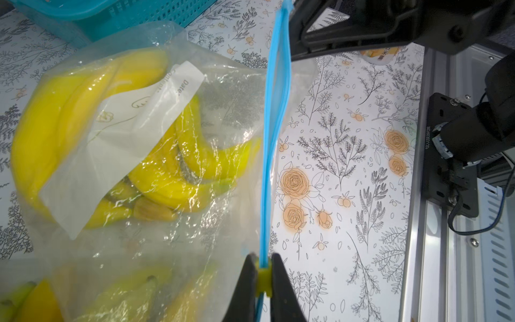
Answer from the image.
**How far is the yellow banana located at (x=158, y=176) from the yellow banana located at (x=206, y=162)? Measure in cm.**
Straight line: 4.4 cm.

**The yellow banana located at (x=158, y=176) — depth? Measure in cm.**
About 16.2 cm from the camera.

